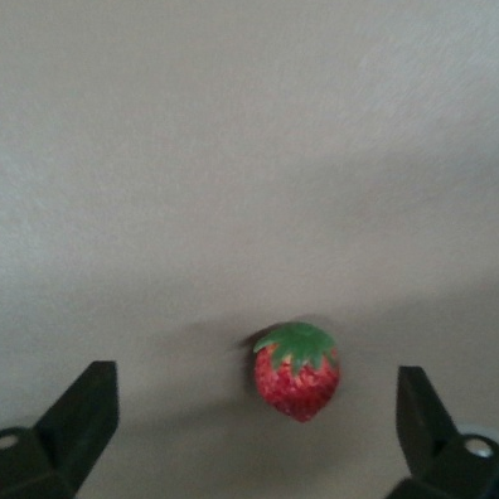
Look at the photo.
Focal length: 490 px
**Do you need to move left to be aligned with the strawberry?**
no

